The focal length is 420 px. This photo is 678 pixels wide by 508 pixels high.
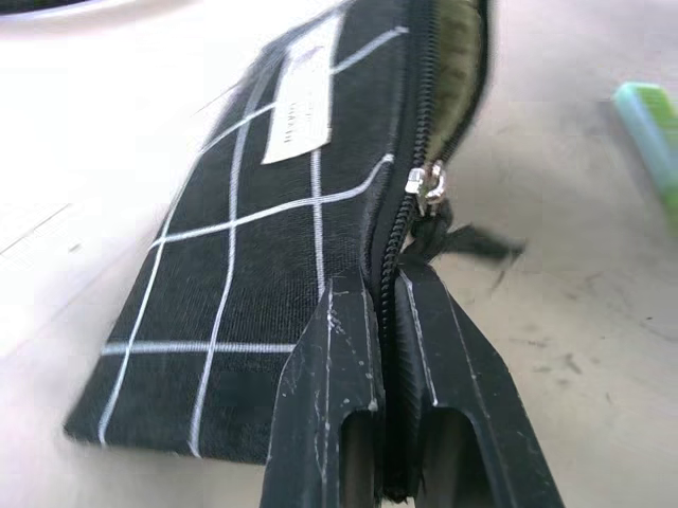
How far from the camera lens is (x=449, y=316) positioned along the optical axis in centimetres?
7.1

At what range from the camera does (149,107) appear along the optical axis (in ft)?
0.661

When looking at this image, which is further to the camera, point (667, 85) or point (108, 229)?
point (667, 85)

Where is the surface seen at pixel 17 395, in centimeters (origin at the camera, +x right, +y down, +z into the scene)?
(-10.2, 4.4, 13.0)

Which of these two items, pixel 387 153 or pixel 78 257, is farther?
pixel 78 257

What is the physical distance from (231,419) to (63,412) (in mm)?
61

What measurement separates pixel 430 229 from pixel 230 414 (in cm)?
7.2

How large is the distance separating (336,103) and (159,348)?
0.094 metres

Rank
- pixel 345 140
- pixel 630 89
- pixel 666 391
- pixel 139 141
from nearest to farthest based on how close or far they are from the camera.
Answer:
1. pixel 345 140
2. pixel 666 391
3. pixel 139 141
4. pixel 630 89

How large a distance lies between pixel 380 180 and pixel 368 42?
0.056 metres

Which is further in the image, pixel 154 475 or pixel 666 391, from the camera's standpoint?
pixel 666 391

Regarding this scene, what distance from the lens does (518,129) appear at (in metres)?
0.216

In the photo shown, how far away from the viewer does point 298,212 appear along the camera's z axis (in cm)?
12.2

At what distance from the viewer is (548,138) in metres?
0.216

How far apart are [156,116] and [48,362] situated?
0.393 feet

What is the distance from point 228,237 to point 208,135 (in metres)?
0.071

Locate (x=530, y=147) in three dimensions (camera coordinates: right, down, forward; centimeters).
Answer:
(9.7, -5.5, 21.1)

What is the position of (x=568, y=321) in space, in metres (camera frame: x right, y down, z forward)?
(0.089, 0.025, 0.161)

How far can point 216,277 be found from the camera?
132 millimetres

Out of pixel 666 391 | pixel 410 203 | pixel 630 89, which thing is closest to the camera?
pixel 410 203

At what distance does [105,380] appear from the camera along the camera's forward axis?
0.430 ft

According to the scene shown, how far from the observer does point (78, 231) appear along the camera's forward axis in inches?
6.36

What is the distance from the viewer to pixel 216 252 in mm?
137
